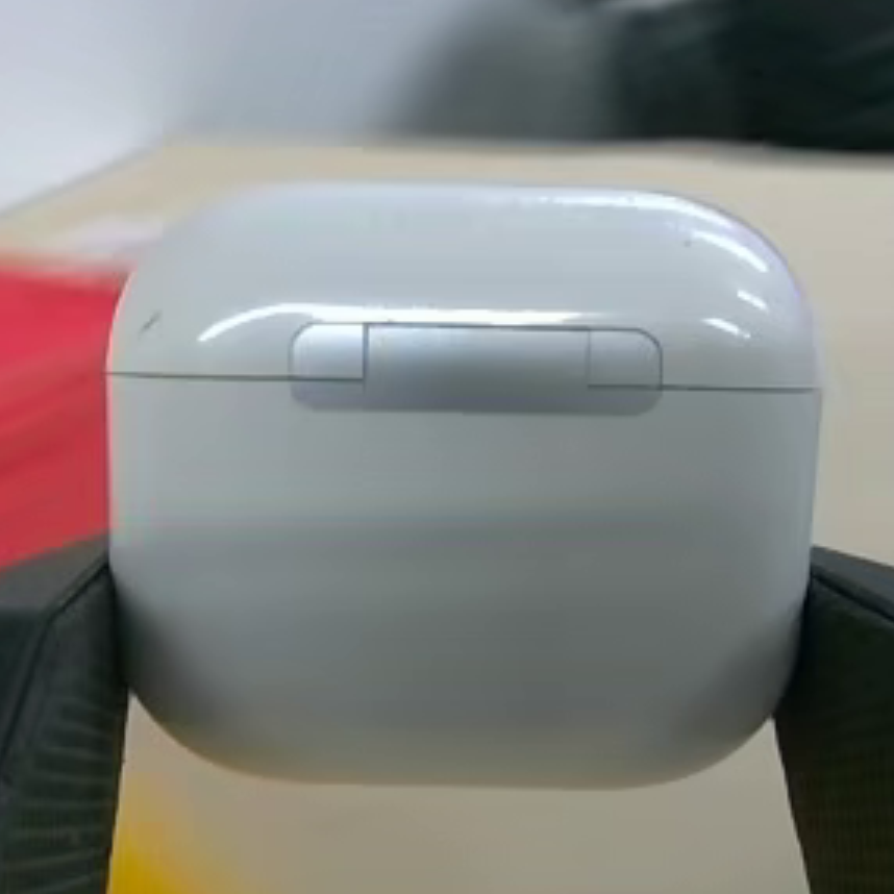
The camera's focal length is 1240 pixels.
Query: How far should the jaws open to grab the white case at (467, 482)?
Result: approx. 2.0 in
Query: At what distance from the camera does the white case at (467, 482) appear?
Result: approx. 3.4 in
